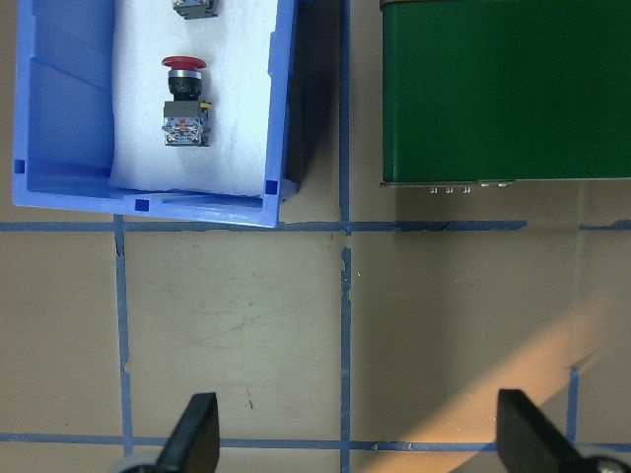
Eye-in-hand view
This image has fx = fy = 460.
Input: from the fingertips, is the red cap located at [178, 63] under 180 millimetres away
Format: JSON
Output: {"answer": false}
